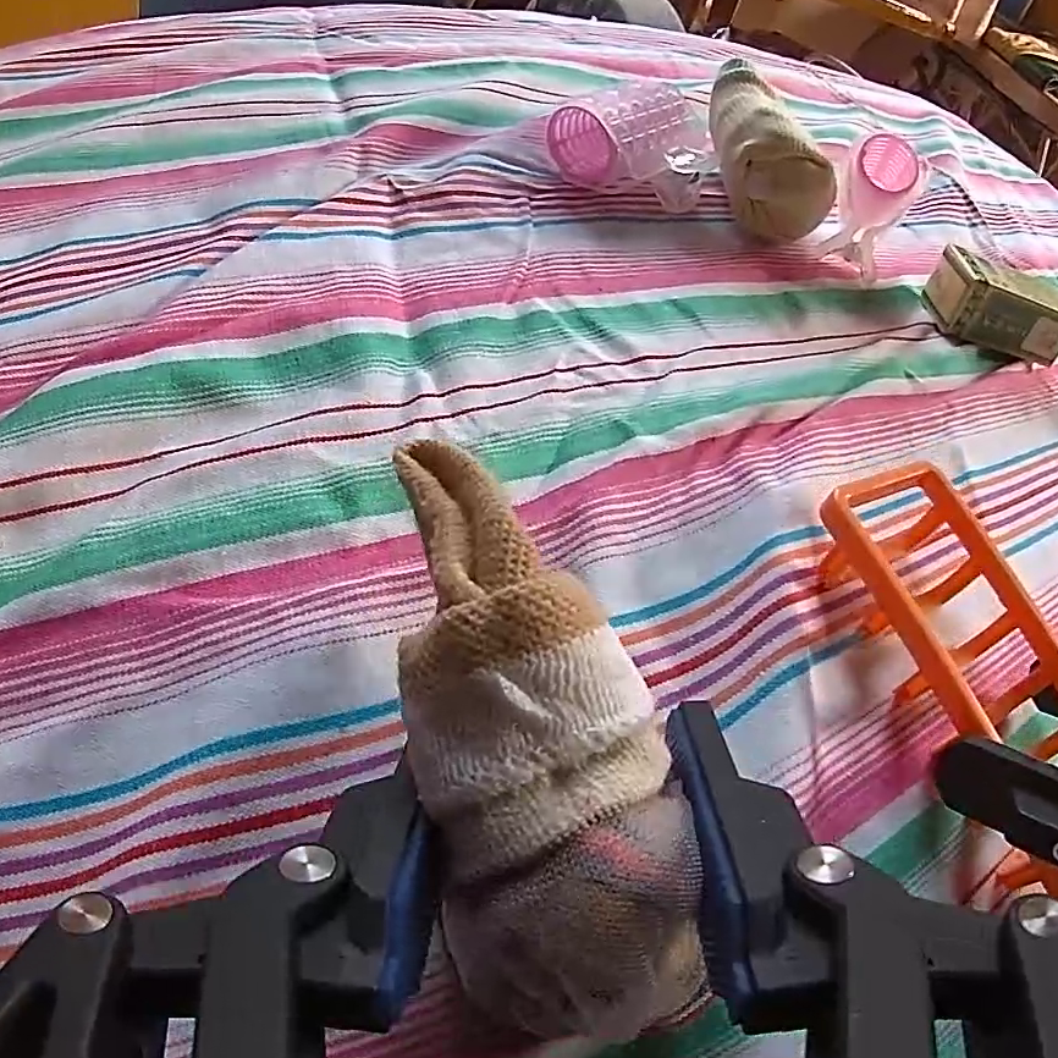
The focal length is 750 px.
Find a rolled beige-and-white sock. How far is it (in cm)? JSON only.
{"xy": [532, 770], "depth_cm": 8.4}
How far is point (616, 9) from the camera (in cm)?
49.2
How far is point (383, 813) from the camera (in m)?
0.089
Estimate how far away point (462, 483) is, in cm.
10.9
